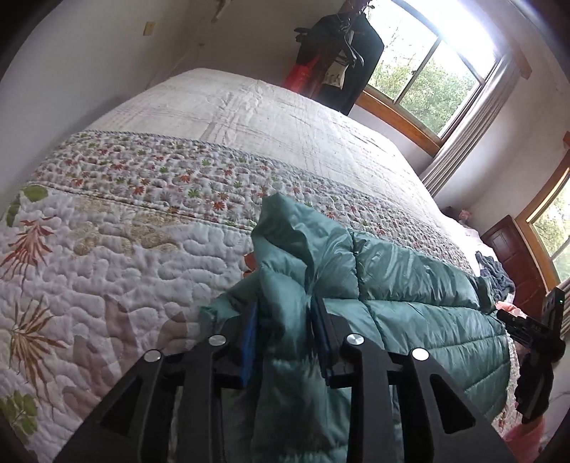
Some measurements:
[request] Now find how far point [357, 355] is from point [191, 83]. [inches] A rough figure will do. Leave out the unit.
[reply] 29
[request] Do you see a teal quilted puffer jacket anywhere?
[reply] yes
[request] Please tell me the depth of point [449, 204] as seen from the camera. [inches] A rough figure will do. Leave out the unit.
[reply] 82
